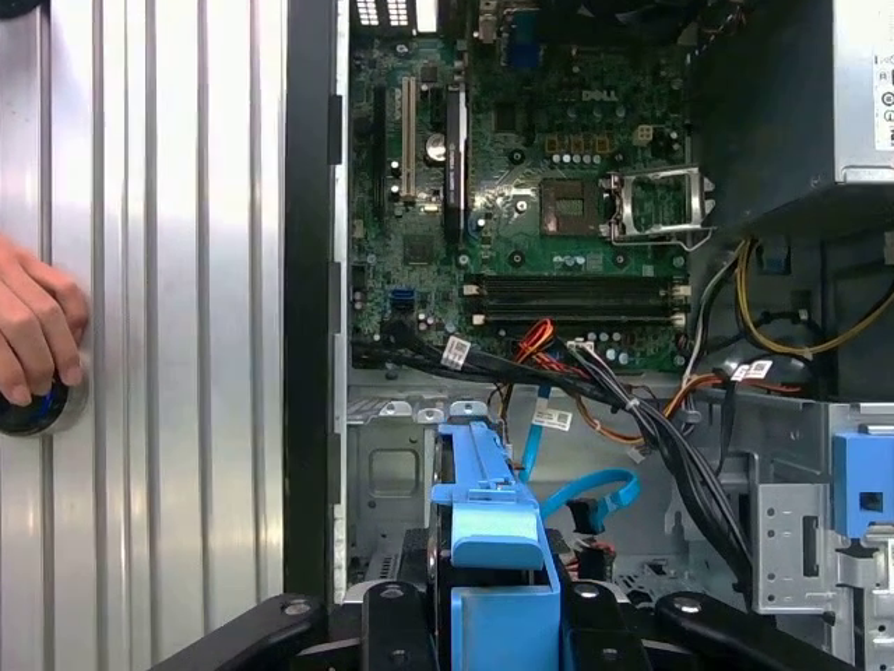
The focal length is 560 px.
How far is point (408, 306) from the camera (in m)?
0.393
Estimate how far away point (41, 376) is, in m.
0.367
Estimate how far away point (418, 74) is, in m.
0.403
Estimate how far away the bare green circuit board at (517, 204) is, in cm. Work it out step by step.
Physical span ≈ 20.2 cm
Edges: (511, 343), (523, 68)
Span in the image = √((523 - 511)² + (343 - 68)²) = 275 px
Distance from the camera = focal length · physical span / span in the image = 560 · 20.2 / 275 = 41.1 cm
